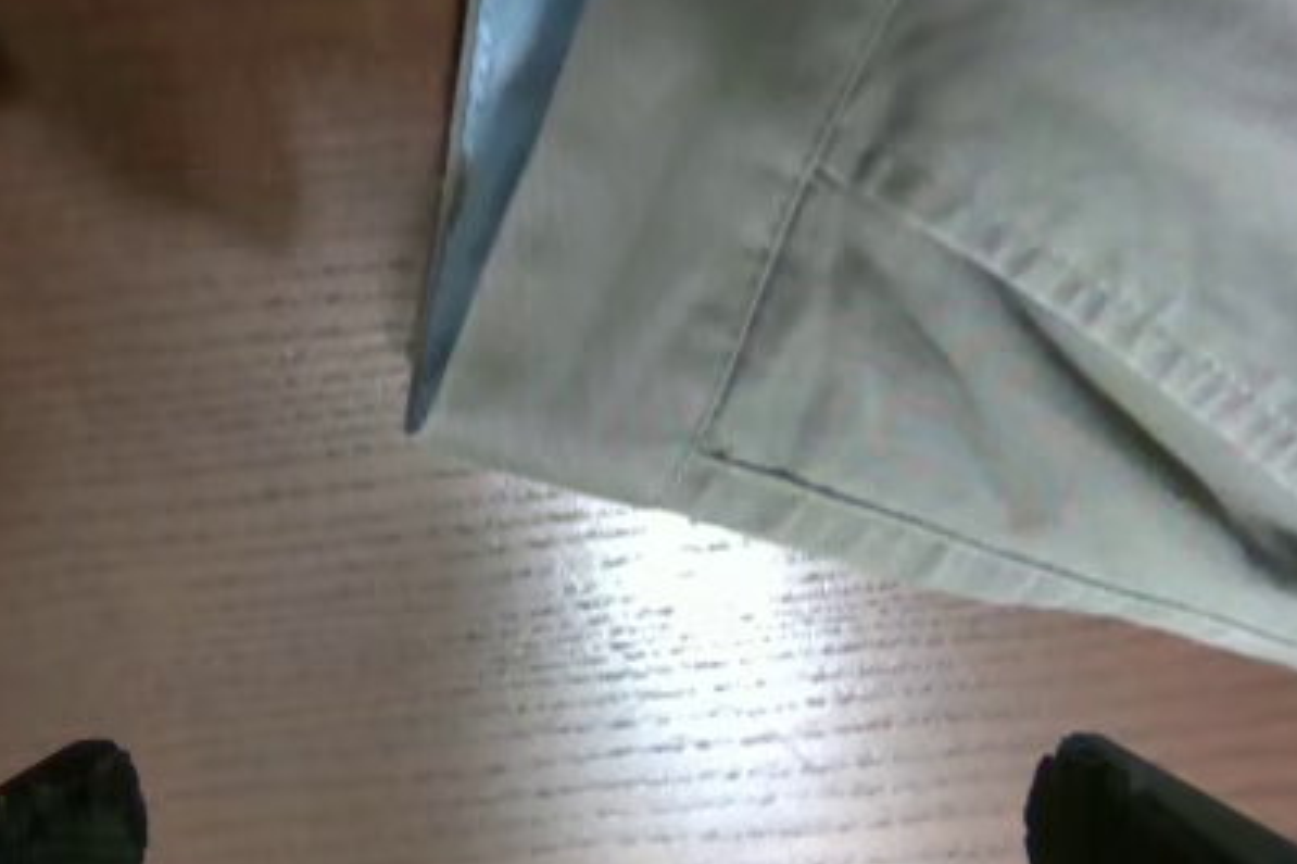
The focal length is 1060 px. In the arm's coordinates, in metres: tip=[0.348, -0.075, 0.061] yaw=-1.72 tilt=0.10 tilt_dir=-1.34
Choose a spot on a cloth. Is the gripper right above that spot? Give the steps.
Cloth: pixel (1057, 268)
Spot straight below the gripper: (542, 445)
Error right in the picture ≈ 0.075 m
Error up in the picture ≈ 0.027 m
Picture right, in the arm's axes = (cos(yaw), sin(yaw)) = (cos(-1.72), sin(-1.72)) = (-0.149, -0.989)
Picture up, in the arm's axes = (-sin(yaw), cos(yaw)) = (0.989, -0.149)
Move = error right × picture right + error up × picture up = 0.075 × (-0.149, -0.989) + 0.027 × (0.989, -0.149) = (0.016, -0.078) m
Target = tip + move = (0.348, -0.075) + (0.016, -0.078) = (0.364, -0.153) m
Length of the move = √(0.016² + (-0.078)²) = 0.080 m
Lined up (within 0.02 m)? 0.080 ≥ 0.02, so no
